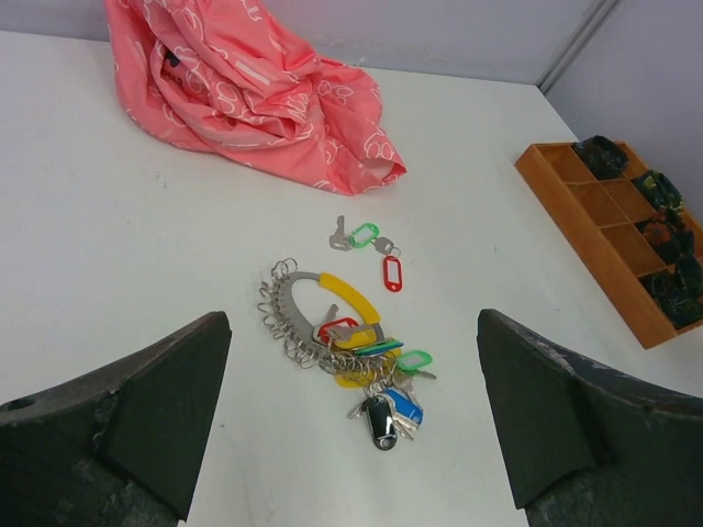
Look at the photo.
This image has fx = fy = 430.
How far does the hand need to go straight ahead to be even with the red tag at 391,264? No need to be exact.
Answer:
24 centimeters.
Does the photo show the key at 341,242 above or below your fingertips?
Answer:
Above.
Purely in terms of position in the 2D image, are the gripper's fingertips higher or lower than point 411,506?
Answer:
Higher.
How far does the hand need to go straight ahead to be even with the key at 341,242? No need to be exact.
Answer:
26 centimeters.
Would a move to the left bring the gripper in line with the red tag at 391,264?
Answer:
No.
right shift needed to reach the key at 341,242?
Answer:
No.
